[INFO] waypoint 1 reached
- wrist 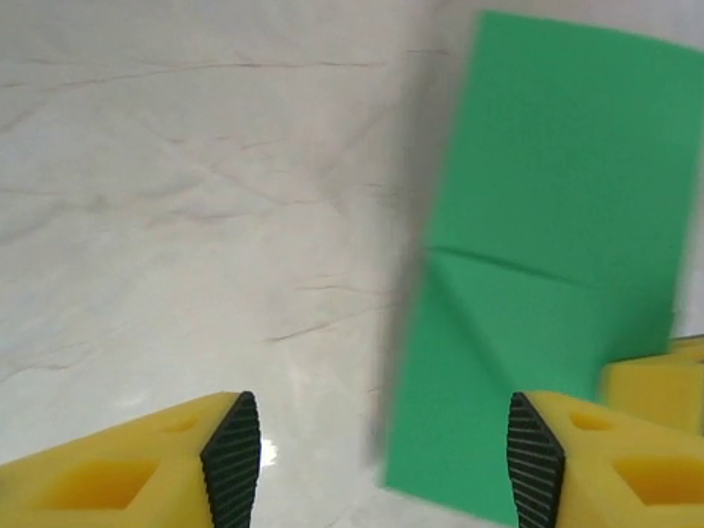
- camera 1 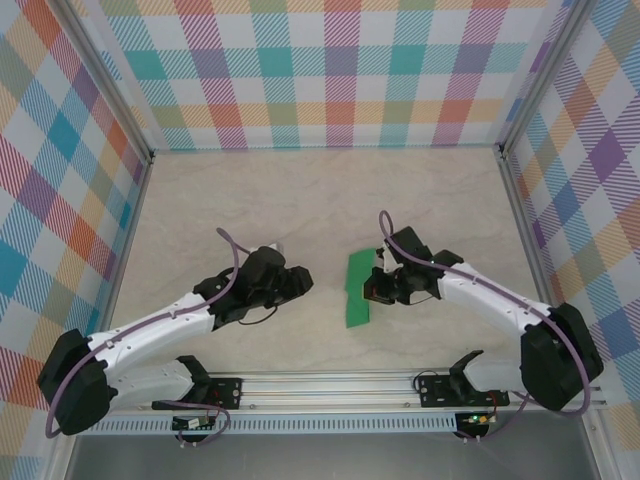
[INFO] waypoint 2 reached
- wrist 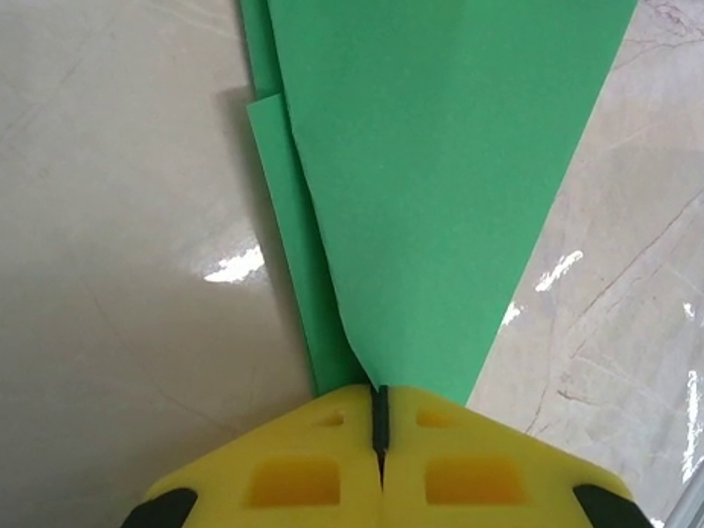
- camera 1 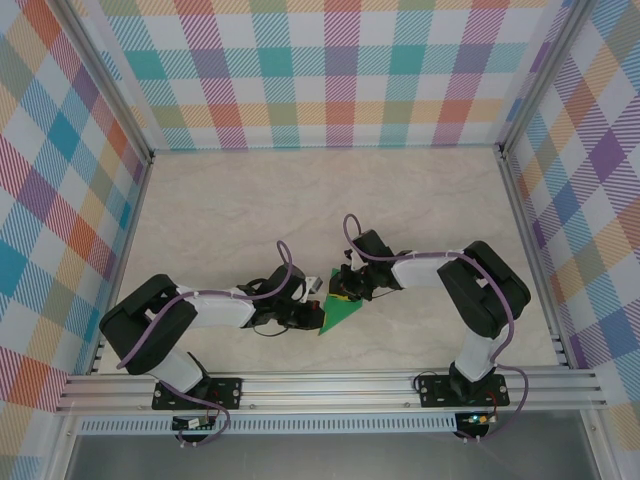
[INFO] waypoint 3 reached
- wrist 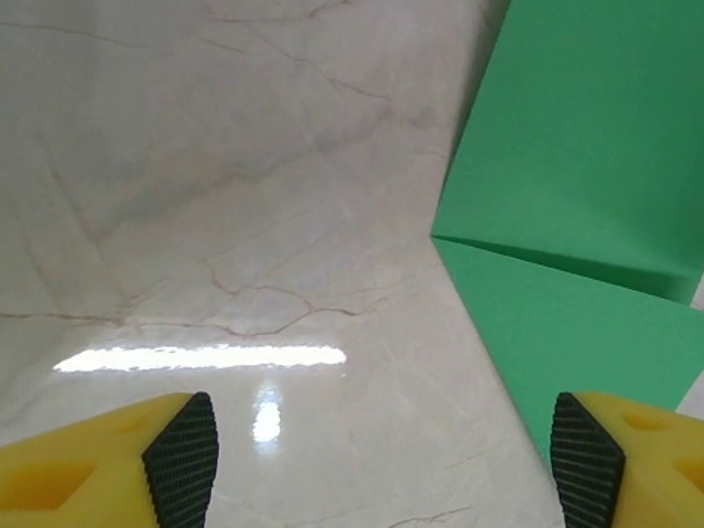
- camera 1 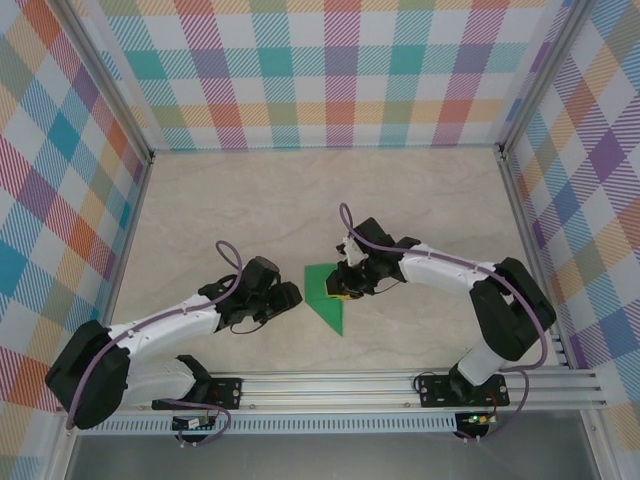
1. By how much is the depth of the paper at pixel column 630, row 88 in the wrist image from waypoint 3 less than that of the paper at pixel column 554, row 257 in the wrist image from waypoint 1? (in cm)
6.5
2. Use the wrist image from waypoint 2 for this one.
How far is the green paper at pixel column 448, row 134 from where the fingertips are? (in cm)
4.6
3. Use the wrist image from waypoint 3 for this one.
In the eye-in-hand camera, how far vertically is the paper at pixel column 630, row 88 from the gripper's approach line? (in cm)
up by 3.0
